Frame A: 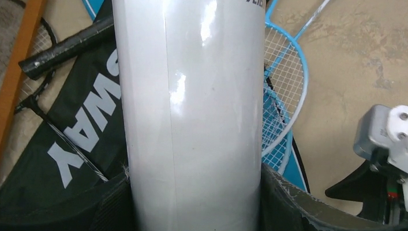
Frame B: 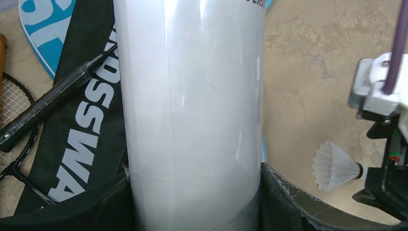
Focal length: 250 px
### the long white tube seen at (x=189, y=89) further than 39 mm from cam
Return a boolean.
True

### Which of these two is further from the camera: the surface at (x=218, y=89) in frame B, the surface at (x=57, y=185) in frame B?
surface at (x=57, y=185) in frame B

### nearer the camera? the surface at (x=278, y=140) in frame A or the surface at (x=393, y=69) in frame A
surface at (x=278, y=140) in frame A

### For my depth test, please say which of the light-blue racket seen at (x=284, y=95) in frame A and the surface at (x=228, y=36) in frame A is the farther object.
light-blue racket seen at (x=284, y=95) in frame A

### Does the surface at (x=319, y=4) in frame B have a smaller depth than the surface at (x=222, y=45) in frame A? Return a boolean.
False

